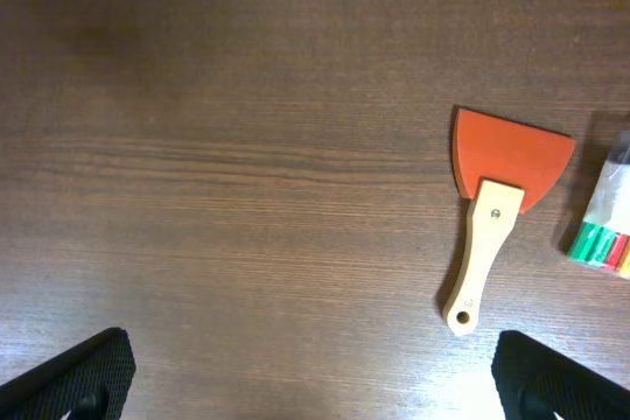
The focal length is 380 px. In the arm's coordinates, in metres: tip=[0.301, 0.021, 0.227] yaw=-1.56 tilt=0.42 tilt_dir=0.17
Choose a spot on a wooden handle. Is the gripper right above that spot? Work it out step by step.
Wooden handle: at (495, 208)
Spot straight below the gripper: (329, 245)
Offset right in the picture ~ 0.134 m
Offset up in the picture ~ 0.034 m
Picture right, in the arm's axes = (cos(yaw), sin(yaw)) = (cos(-1.56), sin(-1.56)) = (0.011, -1.000)
Picture up, in the arm's axes = (-sin(yaw), cos(yaw)) = (1.000, 0.011)
Move = offset right * picture right + offset up * picture up = 0.134 * (0.011, -1.000) + 0.034 * (1.000, 0.011) = (0.035, -0.134) m
Target = tip + move = (0.301, 0.021) + (0.035, -0.134) = (0.336, -0.113) m
Length of the move = sqrt(0.035**2 + (-0.134)**2) = 0.138 m
Lined up (within 0.02 m)? 0.138 >= 0.02, so no
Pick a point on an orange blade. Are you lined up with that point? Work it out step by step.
Orange blade: at (511, 153)
Spot straight below the gripper: (329, 245)
Offset right in the picture ~ 0.149 m
Offset up in the picture ~ 0.078 m
Picture right, in the arm's axes = (cos(yaw), sin(yaw)) = (cos(-1.56), sin(-1.56)) = (0.011, -1.000)
Picture up, in the arm's axes = (-sin(yaw), cos(yaw)) = (1.000, 0.011)
Move = offset right * picture right + offset up * picture up = 0.149 * (0.011, -1.000) + 0.078 * (1.000, 0.011) = (0.080, -0.148) m
Target = tip + move = (0.301, 0.021) + (0.080, -0.148) = (0.381, -0.127) m
Length of the move = sqrt(0.080**2 + (-0.148)**2) = 0.168 m
Lined up (within 0.02 m)? 0.168 >= 0.02, so no
